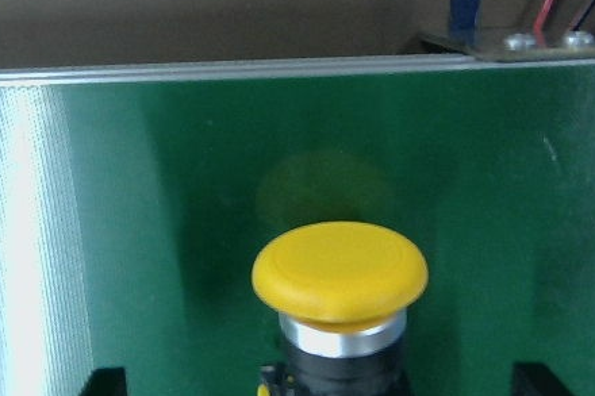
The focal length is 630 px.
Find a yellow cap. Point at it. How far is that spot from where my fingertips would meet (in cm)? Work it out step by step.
Where the fingertips would meet: pixel (315, 379), depth ≈ 16.0 cm
Yellow cap: pixel (337, 275), depth ≈ 13.5 cm
Forward = object depth - fingertip depth = 13.5 - 16.0 = -2.5 cm
Right of the fingertips ≈ 0.3 cm
Down from the fingertips ≈ -3.1 cm
Total distance = sqrt(forward^2 + right^2 + down^2) = sqrt((-2.5)^2 + 0.3^2 + (-3.1)^2) = 4.0 cm
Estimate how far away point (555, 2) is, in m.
0.214
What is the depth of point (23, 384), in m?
0.174
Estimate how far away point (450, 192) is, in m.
0.161
